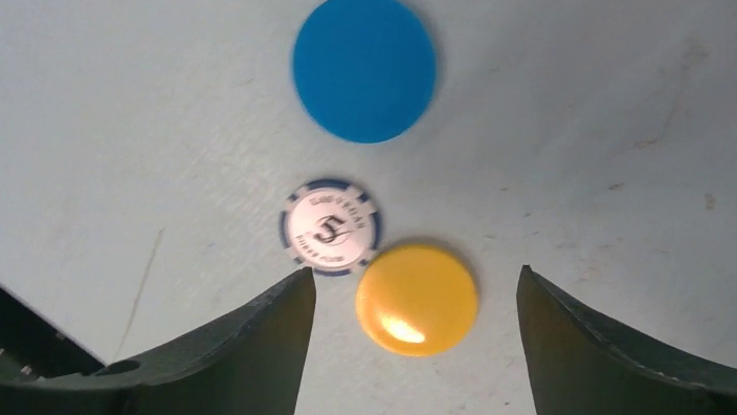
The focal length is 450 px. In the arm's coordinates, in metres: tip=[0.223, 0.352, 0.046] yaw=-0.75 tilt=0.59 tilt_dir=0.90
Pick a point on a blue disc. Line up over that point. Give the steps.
Blue disc: pixel (364, 66)
Where the gripper would land: (418, 248)
Offset right in the image: about -0.019 m
Offset up in the image: about 0.067 m
Image right, in the arm's axes = (cos(yaw), sin(yaw)) = (cos(-0.75), sin(-0.75)) = (0.732, -0.682)
Image up, in the arm's axes = (-sin(yaw), cos(yaw)) = (0.682, 0.732)
Move = offset right * image right + offset up * image up = -0.019 * (0.732, -0.682) + 0.067 * (0.682, 0.732) = (0.032, 0.062) m
Target = tip + move = (0.223, 0.352) + (0.032, 0.062) = (0.255, 0.414) m
Length of the move = sqrt(0.032^2 + 0.062^2) = 0.070 m
Already lined up (within 0.02 m)? 0.070 >= 0.02, so no
